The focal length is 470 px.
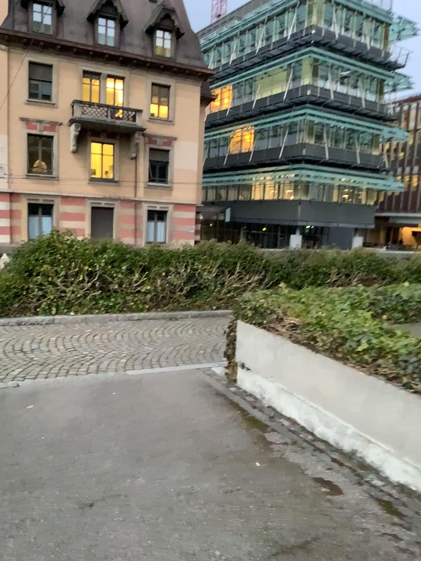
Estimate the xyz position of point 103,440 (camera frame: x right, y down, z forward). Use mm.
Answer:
(-773, 1206, 3379)

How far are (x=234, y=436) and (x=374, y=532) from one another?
1.31 metres

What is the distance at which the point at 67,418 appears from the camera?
147 inches

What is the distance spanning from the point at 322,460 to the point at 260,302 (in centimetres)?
159

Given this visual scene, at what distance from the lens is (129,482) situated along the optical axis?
283 cm

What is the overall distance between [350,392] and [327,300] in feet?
3.89

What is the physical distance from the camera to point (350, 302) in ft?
13.8

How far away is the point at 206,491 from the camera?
109 inches

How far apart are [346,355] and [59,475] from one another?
6.84 ft

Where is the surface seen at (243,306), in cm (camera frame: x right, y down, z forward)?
(33, 32, 453)

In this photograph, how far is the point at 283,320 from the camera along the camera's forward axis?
4062 mm

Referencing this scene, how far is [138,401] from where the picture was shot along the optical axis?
4188 mm

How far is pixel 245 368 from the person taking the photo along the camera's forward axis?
178 inches

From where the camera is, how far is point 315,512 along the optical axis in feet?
8.48

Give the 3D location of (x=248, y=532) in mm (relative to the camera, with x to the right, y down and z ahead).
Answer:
(196, 1326, 2391)

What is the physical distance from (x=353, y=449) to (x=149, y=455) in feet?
4.64

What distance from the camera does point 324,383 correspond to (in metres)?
3.47
